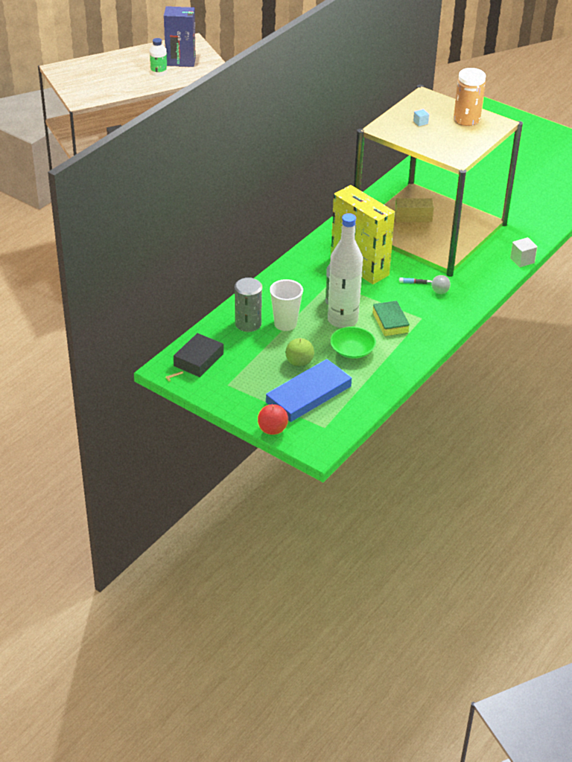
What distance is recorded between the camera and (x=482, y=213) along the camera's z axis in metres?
3.695

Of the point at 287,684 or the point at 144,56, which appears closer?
the point at 287,684

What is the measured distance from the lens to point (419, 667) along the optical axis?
3.724 metres

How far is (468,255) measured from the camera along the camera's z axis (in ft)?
11.704

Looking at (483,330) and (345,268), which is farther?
(483,330)

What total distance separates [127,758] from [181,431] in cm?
92.1

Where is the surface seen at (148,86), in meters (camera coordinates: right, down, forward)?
(-0.445, -0.953, 4.419)

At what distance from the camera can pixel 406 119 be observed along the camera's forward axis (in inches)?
136.88

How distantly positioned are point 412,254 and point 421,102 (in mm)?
396

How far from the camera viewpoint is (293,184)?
383.6 cm

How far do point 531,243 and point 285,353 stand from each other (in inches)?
30.14

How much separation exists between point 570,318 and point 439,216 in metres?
1.352

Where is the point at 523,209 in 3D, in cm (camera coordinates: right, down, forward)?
(65.2, -47.0, 374.2)

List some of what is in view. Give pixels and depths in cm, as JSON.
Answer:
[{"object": "box", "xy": [366, 231], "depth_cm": 339.6}]

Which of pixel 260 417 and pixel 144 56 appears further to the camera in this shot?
pixel 144 56

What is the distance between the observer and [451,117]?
3.489 meters

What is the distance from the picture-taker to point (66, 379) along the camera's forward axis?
4.577 meters

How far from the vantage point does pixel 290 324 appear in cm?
331.5
